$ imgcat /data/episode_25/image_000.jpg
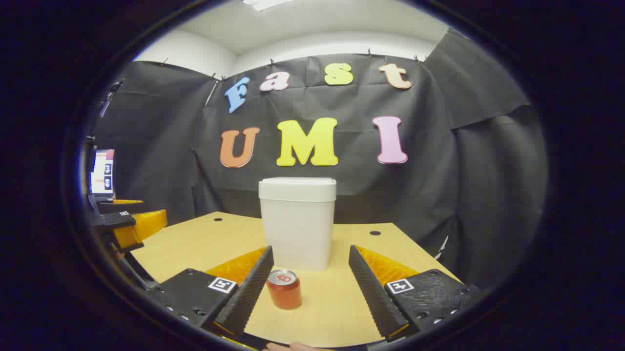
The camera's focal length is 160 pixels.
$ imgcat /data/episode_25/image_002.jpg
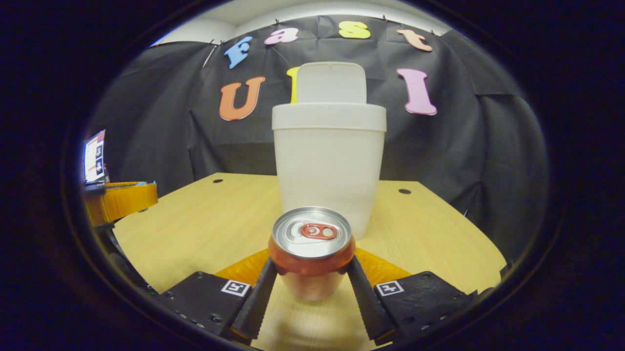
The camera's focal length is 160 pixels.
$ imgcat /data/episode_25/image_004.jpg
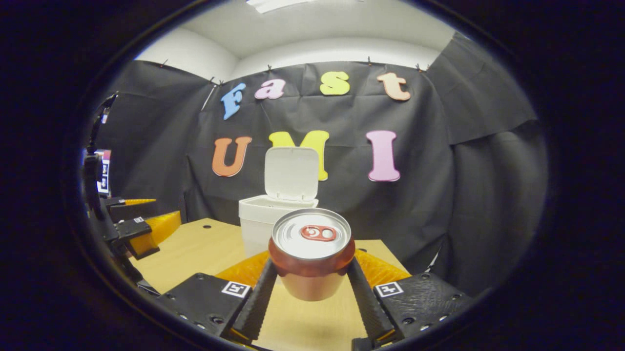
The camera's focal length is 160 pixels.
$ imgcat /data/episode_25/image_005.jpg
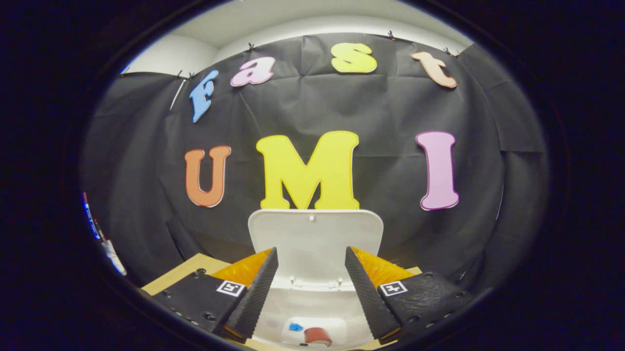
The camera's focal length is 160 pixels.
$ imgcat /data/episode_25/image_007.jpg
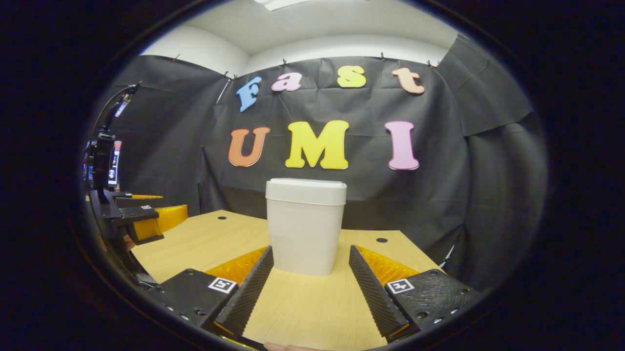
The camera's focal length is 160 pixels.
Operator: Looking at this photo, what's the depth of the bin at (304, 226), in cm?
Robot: About 35 centimeters.
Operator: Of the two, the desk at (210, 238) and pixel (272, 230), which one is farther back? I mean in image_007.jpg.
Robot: The desk at (210, 238).
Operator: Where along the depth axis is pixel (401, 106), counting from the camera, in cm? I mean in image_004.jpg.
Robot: About 69 centimeters.
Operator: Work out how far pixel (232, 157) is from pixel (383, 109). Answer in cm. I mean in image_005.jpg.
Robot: About 59 centimeters.
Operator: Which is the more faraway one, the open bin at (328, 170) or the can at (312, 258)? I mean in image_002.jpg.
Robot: The open bin.
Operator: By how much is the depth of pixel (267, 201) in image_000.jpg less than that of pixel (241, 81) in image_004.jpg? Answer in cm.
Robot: 57 centimeters.
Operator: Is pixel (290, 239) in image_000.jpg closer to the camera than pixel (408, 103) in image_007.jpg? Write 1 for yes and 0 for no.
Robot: 1
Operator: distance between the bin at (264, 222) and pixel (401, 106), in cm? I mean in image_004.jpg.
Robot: About 92 centimeters.
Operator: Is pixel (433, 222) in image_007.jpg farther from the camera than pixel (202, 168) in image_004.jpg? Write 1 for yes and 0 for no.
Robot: 0
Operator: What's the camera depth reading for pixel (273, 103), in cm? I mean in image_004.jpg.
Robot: About 89 centimeters.
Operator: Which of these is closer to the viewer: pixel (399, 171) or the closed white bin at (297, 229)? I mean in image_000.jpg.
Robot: The closed white bin at (297, 229).
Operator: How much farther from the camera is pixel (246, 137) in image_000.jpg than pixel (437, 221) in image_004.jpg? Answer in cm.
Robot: 28 centimeters.
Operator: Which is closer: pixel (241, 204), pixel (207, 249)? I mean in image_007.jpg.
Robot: Pixel (207, 249).
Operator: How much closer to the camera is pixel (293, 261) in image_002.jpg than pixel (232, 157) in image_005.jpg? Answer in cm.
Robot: 47 centimeters.
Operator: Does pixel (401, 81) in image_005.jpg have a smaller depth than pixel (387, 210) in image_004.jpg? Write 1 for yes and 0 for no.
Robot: 1
